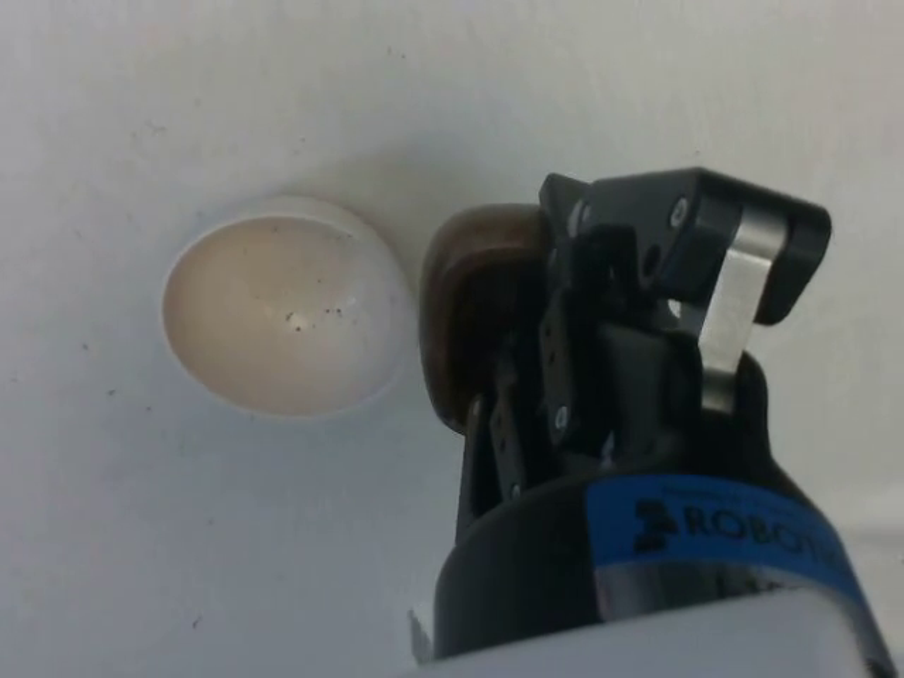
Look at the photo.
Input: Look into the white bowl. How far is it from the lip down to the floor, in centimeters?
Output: 5.2
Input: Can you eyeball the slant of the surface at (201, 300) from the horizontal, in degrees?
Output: 70
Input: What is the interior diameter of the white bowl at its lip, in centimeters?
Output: 11.2
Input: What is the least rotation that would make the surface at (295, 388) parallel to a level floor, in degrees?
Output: 82
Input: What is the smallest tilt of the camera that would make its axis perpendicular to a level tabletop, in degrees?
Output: 36
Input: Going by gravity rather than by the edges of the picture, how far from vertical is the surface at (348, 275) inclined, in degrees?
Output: 78
